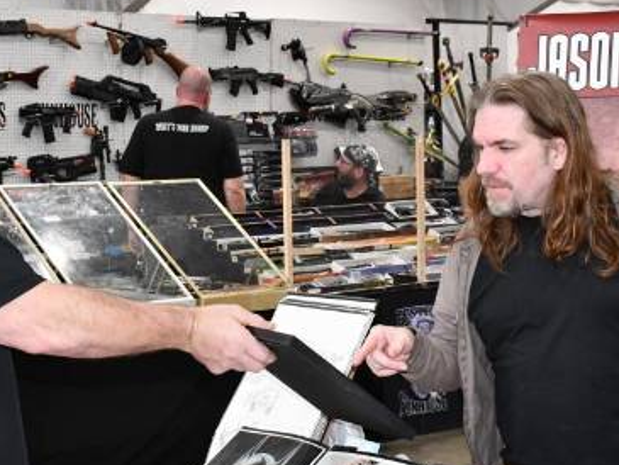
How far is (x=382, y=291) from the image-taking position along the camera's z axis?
5051 mm

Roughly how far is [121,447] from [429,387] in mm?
1960

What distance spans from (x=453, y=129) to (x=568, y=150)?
9076 millimetres

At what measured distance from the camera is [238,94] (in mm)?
8925

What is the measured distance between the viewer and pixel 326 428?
2.18m

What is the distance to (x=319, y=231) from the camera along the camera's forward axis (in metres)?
5.20

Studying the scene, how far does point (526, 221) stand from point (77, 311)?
3.05 feet

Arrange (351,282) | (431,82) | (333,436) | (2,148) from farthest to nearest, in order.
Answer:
(431,82) > (2,148) > (351,282) > (333,436)

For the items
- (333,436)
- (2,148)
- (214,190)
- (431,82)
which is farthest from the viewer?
(431,82)

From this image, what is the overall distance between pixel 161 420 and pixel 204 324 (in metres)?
2.36

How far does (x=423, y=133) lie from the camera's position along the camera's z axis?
1003 cm

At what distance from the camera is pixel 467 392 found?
7.67ft

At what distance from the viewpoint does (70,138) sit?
26.8 feet

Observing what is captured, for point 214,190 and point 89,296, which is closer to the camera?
point 89,296

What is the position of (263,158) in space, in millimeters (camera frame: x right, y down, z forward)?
(-323, -520, 8702)

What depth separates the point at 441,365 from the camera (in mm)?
2344

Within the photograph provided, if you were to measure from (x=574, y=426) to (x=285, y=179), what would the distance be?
224 cm

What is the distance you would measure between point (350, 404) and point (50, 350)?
499mm

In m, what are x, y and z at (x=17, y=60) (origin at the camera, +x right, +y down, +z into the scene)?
(-1.89, -1.12, 7.96)

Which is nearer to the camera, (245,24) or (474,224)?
(474,224)

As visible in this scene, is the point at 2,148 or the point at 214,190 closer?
the point at 214,190

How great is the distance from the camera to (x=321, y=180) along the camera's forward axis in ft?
17.0

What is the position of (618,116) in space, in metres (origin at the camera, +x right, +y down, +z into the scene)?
(0.72, -0.27, 2.92)
